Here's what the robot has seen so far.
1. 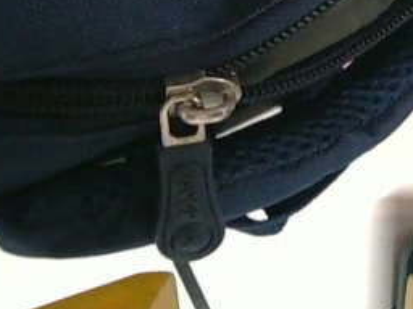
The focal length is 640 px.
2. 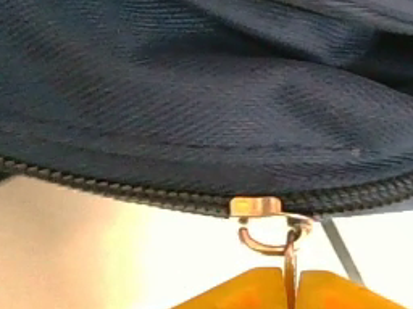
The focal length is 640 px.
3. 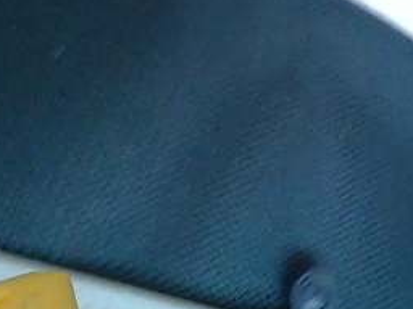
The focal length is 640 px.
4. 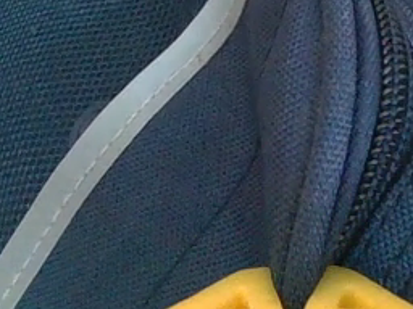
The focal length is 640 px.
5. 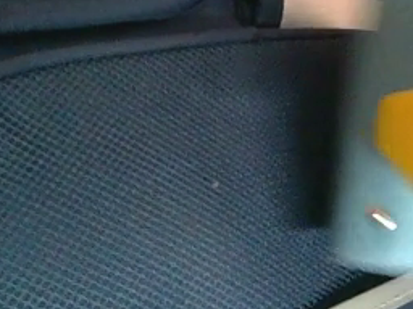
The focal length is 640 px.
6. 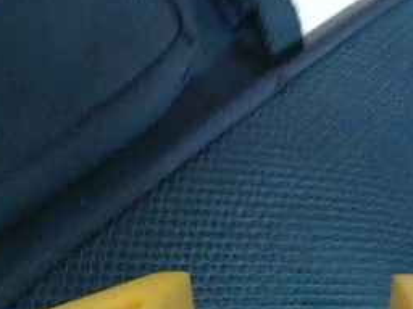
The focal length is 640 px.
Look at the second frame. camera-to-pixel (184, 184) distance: 11.1 cm
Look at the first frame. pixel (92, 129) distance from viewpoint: 11.8 cm
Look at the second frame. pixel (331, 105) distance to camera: 10.9 cm
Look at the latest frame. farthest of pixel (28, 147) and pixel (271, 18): pixel (271, 18)
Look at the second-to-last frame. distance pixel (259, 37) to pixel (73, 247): 9.4 cm
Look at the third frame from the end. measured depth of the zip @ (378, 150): 8.8 cm
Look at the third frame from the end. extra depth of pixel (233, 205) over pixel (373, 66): 3.2 cm
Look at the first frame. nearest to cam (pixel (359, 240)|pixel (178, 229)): pixel (178, 229)
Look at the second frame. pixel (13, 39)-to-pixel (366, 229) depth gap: 4.4 cm
